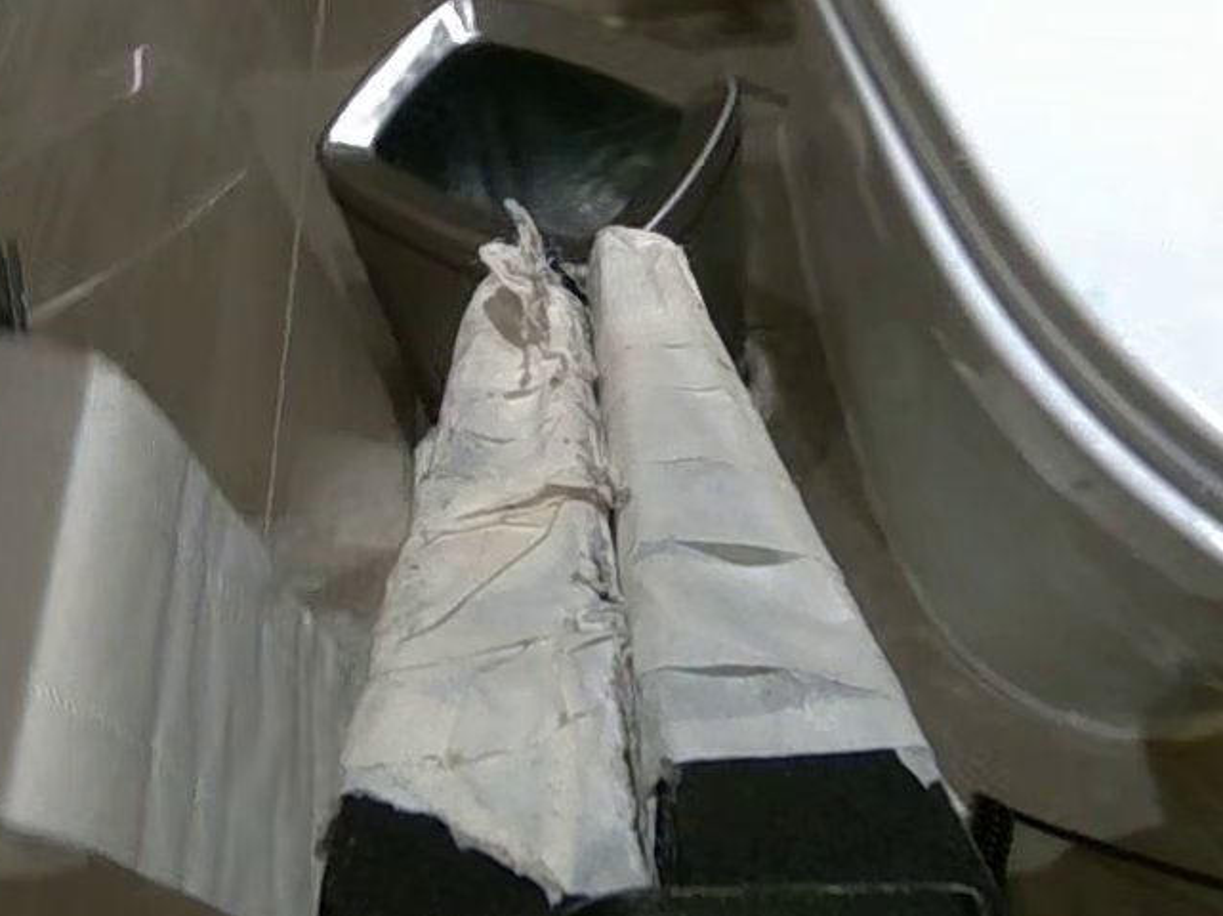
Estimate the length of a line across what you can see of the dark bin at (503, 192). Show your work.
Real size ≈ 22.8 cm
Opposite edges: (348, 221), (737, 150)
Apparent size = sqrt((737 - 348)^2 + (221 - 150)^2) = 395 px
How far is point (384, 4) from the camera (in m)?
1.07
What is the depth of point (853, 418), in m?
0.91
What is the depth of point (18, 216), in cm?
42.4
